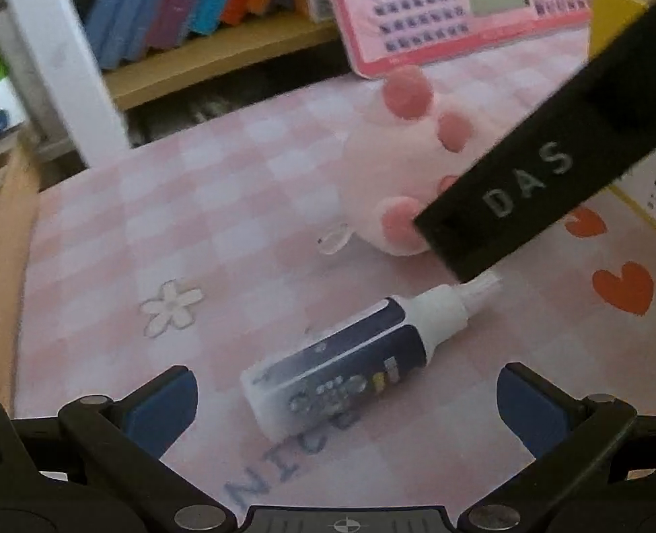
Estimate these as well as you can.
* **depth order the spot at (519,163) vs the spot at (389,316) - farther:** The spot at (389,316)
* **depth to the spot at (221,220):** 0.304 m
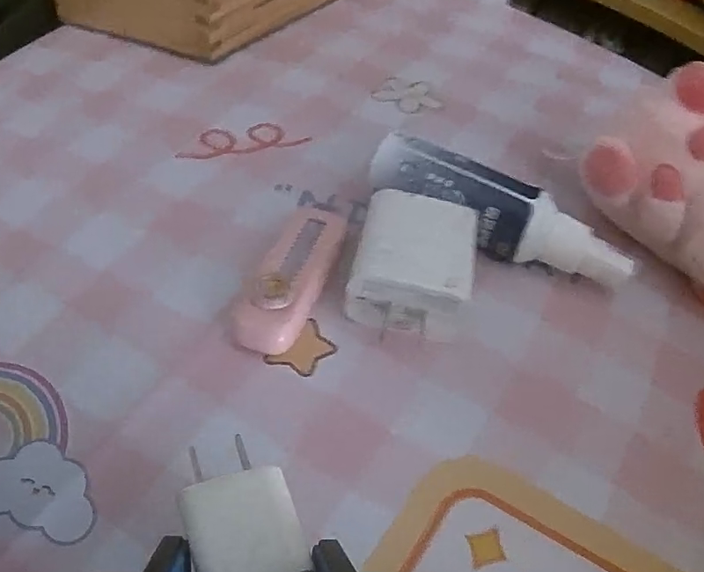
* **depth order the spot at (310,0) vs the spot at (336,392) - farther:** The spot at (310,0)
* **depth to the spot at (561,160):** 0.338 m
